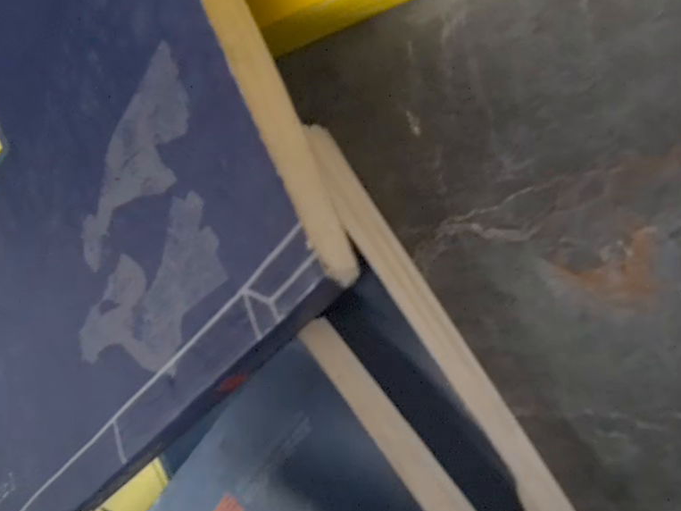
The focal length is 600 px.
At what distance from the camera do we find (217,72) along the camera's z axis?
11.3cm

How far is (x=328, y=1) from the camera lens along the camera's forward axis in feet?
0.397

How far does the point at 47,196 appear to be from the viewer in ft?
0.494

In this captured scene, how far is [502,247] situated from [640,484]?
44mm

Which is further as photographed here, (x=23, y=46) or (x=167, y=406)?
(x=23, y=46)

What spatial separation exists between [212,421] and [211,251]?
0.032 m

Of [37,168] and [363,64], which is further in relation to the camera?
[37,168]

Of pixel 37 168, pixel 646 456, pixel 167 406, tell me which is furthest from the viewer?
pixel 37 168

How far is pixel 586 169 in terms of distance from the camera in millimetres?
102

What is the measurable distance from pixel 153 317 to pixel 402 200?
5.5cm

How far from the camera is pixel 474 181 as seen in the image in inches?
4.52

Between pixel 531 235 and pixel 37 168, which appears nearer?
pixel 531 235

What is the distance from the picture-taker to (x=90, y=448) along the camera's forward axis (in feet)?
0.457

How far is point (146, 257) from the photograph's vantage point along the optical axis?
0.126 metres

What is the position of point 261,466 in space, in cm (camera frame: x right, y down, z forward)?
(-1.3, 3.5, 10.9)

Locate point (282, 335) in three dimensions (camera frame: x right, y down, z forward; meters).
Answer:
(-0.009, 0.013, 0.104)

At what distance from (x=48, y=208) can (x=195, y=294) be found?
5.8cm

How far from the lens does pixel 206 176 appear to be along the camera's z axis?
0.376ft

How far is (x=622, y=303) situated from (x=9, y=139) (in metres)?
0.150

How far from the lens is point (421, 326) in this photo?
0.328 feet

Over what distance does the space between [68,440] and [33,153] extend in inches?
2.59

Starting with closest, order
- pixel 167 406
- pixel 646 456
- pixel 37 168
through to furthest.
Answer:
pixel 646 456 < pixel 167 406 < pixel 37 168

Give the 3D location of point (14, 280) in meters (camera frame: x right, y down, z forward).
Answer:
(-0.082, 0.006, 0.160)
